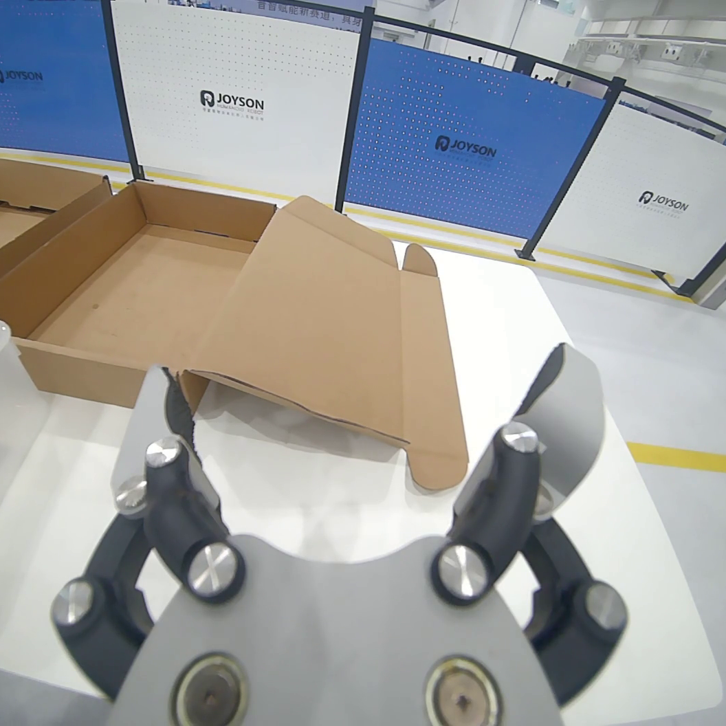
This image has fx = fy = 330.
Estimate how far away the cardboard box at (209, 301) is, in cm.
36.5
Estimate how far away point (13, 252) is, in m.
0.34
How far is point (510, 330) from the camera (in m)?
0.46
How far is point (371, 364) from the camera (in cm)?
34.2
